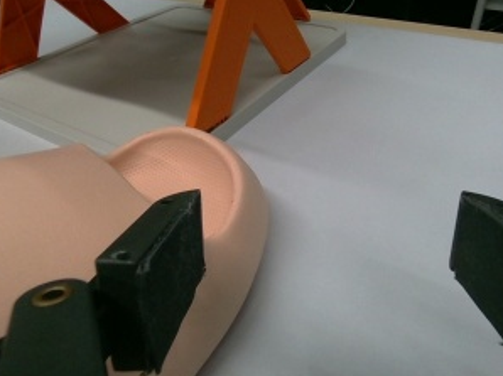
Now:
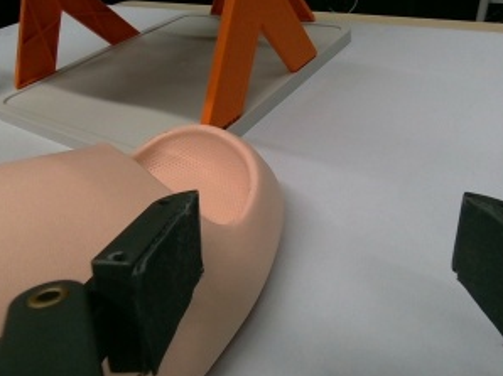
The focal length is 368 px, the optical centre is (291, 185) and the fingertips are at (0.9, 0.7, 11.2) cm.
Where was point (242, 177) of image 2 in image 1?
[225, 184]
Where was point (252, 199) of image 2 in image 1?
[235, 209]
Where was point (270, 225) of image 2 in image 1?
[255, 236]
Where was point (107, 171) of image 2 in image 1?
[79, 176]
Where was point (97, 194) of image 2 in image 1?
[65, 203]
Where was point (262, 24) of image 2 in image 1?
[255, 21]
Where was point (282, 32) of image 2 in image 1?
[276, 31]
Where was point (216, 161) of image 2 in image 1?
[199, 166]
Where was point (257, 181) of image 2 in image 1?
[241, 188]
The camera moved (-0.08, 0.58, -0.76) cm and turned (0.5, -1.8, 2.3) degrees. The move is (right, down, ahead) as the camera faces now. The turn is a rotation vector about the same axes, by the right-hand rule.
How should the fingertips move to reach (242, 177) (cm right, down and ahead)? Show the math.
Same point in image 1: (225, 184)
Lens distortion: small
Corrected for the turn = (225, 184) rotated by (-0.5, 1.8, -2.3) degrees = (237, 190)
Disparity in y = 190 - 177 = 13 px
Pixels from centre = 190 - 185 = 5 px
Depth = (focal length * move down - pixels from centre * move ahead) / disparity = (368 * 0.58 - 5 * (-0.76)) / 13 = (213.44 - (-3.8)) / 13 = 217.24 / 13 = 16.7 cm
Right of the camera = (x - centre x) * depth / focal length = (242 - 291) * 16.7 / 368 = -2.2 cm
Down from the camera = (y - centre y) * depth / focal length = (177 - 185) * 16.7 / 368 = -0.4 cm
From the fingertips = (right, down, depth) - fingertips = (-2.2, -0.4, 16.7) - (0.9, 0.7, 11.2) = (-3.1, -1.1, 5.5) cm
Is that point where the fingertips would close? no
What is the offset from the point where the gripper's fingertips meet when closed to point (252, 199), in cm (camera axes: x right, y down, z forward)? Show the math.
Same point in image 1: (235, 209)
Lens distortion: small
Corrected for the turn = (235, 209) rotated by (-0.5, 1.8, -2.3) degrees = (248, 214)
Disparity in y = 214 - 199 = 15 px
Pixels from centre = 214 - 185 = 29 px
Depth = (focal length * move down - pixels from centre * move ahead) / disparity = (368 * 0.58 - 29 * (-0.76)) / 15 = (213.44 - (-22.04)) / 15 = 235.48 / 15 = 15.7 cm
Right of the camera = (x - centre x) * depth / focal length = (252 - 291) * 15.7 / 368 = -1.7 cm
Down from the camera = (y - centre y) * depth / focal length = (199 - 185) * 15.7 / 368 = 0.6 cm
From the fingertips = (right, down, depth) - fingertips = (-1.7, 0.6, 15.7) - (0.9, 0.7, 11.2) = (-2.6, -0.1, 4.5) cm
Is that point where the fingertips would close? no
